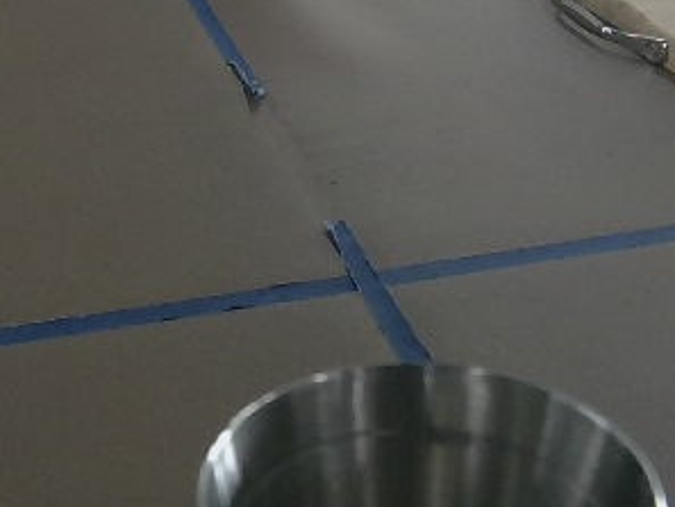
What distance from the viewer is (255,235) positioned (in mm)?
393

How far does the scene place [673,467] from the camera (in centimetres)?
29.6

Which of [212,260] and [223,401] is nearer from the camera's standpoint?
[223,401]

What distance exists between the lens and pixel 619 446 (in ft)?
0.584

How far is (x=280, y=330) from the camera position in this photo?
34.4 cm

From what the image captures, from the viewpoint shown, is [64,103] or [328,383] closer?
[328,383]

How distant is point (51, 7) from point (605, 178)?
32.8 centimetres

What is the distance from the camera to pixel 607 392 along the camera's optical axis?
0.323 meters

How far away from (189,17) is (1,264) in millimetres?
256

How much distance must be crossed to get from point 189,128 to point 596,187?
177 mm

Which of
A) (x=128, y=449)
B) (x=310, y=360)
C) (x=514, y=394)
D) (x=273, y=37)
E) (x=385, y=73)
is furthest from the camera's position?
(x=273, y=37)

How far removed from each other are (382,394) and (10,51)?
40.7cm

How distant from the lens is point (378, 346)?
338 mm

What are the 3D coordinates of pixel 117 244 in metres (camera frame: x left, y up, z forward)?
(0.081, 0.003, 0.386)

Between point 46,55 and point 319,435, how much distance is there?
39.4cm

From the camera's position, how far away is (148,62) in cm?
52.8

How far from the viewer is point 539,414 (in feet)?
0.618

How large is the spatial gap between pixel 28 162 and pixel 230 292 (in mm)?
129

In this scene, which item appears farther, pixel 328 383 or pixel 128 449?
pixel 128 449

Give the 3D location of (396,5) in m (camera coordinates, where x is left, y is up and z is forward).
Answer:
(-0.034, 0.143, 0.609)

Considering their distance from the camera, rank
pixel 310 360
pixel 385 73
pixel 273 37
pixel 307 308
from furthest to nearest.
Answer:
pixel 273 37 > pixel 385 73 > pixel 307 308 > pixel 310 360

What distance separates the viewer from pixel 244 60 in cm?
53.4

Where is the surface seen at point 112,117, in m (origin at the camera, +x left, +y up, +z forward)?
(0.101, 0.061, 0.474)
